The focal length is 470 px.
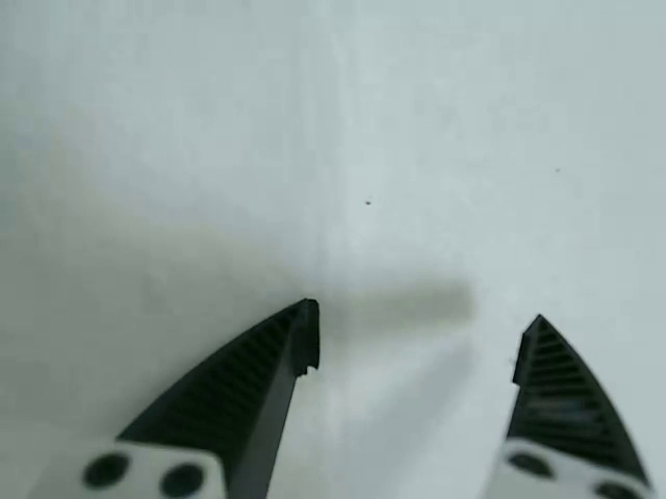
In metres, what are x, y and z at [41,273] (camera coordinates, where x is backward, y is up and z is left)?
(-0.112, -0.006, 0.072)

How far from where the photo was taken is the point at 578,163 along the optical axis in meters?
0.140

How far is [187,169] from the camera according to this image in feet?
0.384

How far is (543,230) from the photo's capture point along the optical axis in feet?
0.459

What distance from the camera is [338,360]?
13.0 centimetres

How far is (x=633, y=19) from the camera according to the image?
139 mm

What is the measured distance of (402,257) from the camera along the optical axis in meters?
0.131

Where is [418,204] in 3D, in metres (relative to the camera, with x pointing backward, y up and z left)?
(-0.131, 0.013, -0.021)

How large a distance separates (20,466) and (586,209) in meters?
0.168

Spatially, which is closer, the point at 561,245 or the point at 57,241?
the point at 57,241

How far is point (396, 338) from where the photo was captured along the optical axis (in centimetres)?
13.3

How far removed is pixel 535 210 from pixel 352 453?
0.088 m

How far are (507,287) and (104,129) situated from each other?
0.116m

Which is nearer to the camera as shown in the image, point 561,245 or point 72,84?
point 72,84

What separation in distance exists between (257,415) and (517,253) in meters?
0.089

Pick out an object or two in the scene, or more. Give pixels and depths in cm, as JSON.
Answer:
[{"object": "bare table", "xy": [365, 125], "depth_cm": 12.6}]

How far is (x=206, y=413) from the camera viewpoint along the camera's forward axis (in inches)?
3.52
